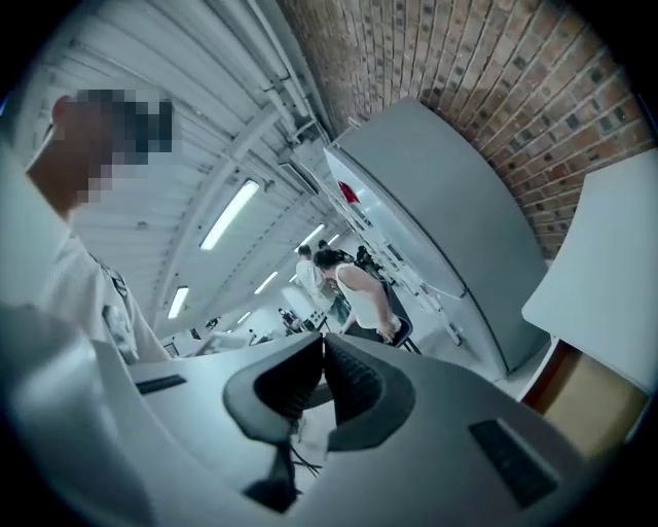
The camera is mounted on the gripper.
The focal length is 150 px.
Comparing the spot at 373,215 and the spot at 280,303, the smaller distance from the camera belongs to the spot at 373,215.
The distance between the lens and the spot at 391,297 is 1.06 m.
Looking through the camera, the spot at 321,216 is about 4.14 m away.
The extra depth of the spot at 266,309 over the spot at 346,150 is 3.24 m.
Between the spot at 246,253 and the spot at 321,216, the distance is 2.16 m.
A straight line from the spot at 280,303 to the spot at 391,297 would be 3.33 m long.
Measured from the camera, the spot at 246,253 is 3.51 m away.
